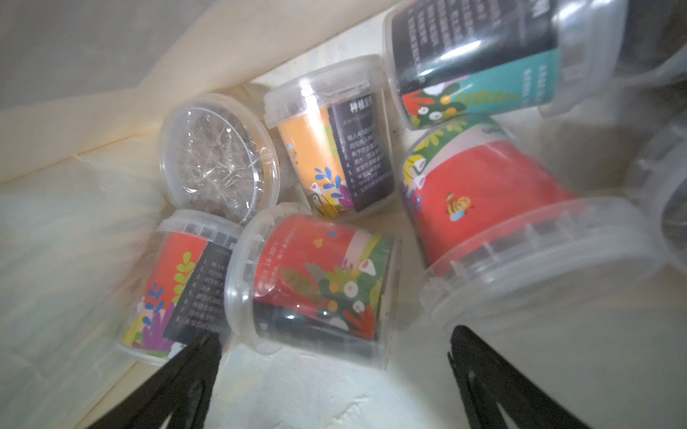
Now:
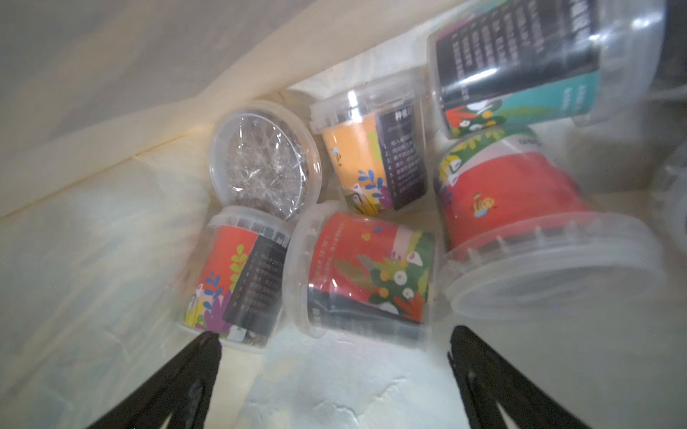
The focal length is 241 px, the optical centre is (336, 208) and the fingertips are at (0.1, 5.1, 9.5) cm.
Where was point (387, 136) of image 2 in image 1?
[342, 130]
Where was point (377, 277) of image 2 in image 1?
[326, 289]
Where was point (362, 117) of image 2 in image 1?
[315, 108]
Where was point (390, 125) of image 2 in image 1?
[346, 117]
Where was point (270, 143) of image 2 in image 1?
[221, 139]
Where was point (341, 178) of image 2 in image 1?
[300, 178]
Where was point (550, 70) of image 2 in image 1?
[508, 48]
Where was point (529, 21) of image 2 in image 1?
out of view
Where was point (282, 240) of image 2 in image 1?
[234, 246]
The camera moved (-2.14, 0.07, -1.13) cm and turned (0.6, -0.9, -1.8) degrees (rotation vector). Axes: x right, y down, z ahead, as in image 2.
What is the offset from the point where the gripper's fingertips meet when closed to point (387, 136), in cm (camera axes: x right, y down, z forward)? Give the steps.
Same point in image 1: (342, 130)
Lens distortion: small
Corrected for the turn = (342, 130) rotated by (-0.6, 0.9, 1.8) degrees = (348, 133)
Disparity in x = 348 - 387 = -39 px
Pixels from centre = 348 - 336 = 12 px
Depth = (focal length * move right - pixels from centre * move ahead) / disparity = (241 * (-2.14) - 12 * (-1.13)) / (-39) = (-515.74 - (-13.56)) / (-39) = -502.18 / (-39) = 12.9 cm
Right of the camera: about 2.8 cm
Down from the camera: about -3.6 cm
Offset = (right, down, depth) - fingertips = (2.8, -3.6, 12.9) - (0.1, 5.1, 9.5) = (2.7, -8.7, 3.4) cm
Would the fingertips close on that exact spot? no
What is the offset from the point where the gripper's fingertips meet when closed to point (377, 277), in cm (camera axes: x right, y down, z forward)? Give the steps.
Same point in image 1: (326, 289)
Lens distortion: small
Corrected for the turn = (326, 289) rotated by (-0.6, 0.9, 1.8) degrees = (327, 291)
Disparity in x = 327 - 377 = -50 px
Pixels from centre = 327 - 336 = -9 px
Depth = (focal length * move right - pixels from centre * move ahead) / disparity = (241 * (-2.14) - (-9) * (-1.13)) / (-50) = (-515.74 - 10.17) / (-50) = -525.91 / (-50) = 10.5 cm
Right of the camera: about 1.8 cm
Down from the camera: about 2.8 cm
Offset = (right, down, depth) - fingertips = (1.8, 2.8, 10.5) - (0.1, 5.1, 9.5) = (1.7, -2.3, 1.0) cm
Would the fingertips close on that exact spot? no
